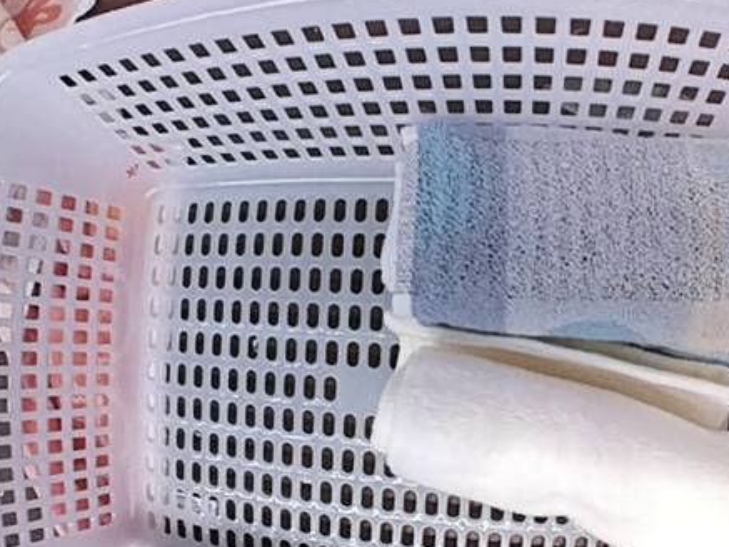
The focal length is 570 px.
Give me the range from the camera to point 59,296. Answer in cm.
About 23.8 cm.
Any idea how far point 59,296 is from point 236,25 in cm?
About 15.2 cm.
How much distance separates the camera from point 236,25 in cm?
About 16.8 cm.
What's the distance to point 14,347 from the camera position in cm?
About 21.4 cm.
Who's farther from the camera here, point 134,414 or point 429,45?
Point 134,414.
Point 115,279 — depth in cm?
About 26.5 cm.
